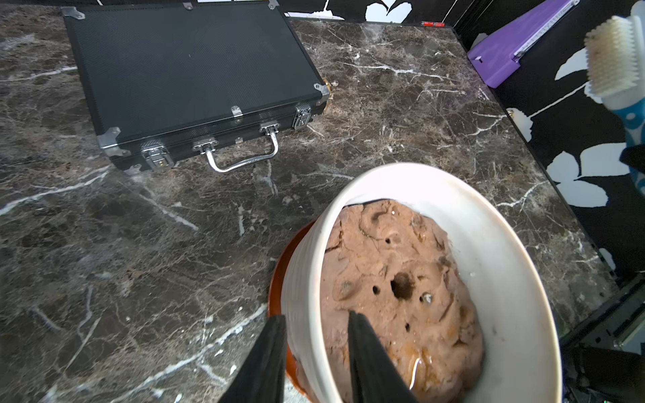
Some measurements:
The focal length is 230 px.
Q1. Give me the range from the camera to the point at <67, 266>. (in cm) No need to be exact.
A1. 24

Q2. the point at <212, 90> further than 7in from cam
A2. yes

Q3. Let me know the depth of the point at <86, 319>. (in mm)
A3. 231

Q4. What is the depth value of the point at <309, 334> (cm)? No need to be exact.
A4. 12

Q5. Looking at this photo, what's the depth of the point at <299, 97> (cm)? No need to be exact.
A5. 33

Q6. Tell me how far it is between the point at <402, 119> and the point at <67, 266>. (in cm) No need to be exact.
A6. 54

